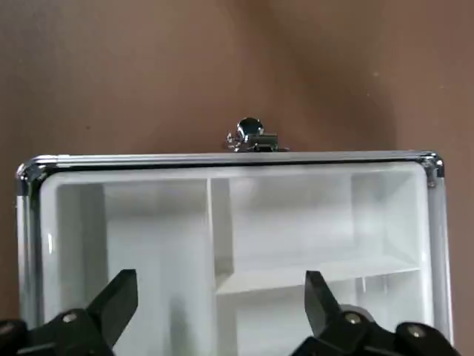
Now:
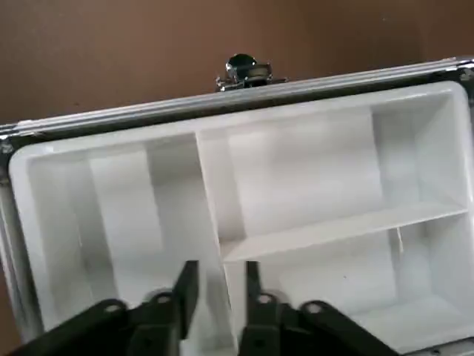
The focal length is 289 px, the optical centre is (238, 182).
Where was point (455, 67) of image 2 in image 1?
[418, 157]
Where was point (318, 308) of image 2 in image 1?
on the gripper
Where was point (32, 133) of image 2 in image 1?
[68, 167]
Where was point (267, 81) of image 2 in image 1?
[273, 149]
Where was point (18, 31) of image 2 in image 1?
[46, 56]
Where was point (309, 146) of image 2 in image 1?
[297, 201]
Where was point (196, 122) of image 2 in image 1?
[209, 172]
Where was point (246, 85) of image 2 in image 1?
[255, 149]
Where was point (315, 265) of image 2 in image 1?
[290, 306]
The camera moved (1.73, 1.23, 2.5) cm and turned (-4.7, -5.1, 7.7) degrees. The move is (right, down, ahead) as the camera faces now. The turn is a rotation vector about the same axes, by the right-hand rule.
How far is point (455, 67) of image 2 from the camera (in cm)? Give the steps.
In image 1: (418, 157)
Lens distortion: small
Without the rotation = (418, 157) rotated by (4.7, 5.1, -7.7) degrees = (452, 103)
Parallax in y = 103 - 67 = 36 px
Pixels from centre = 103 - 182 = -79 px
Depth = (focal length * move down - pixels from centre * move ahead) / parallax = (289 * 1.23 - (-79) * 2.5) / 36 = (355.47 - (-197.5)) / 36 = 552.97 / 36 = 15.4 cm
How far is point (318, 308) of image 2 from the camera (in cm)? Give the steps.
In image 1: it moves with the camera, so can't triangulate
Depth by eye ≈ 10.0 cm
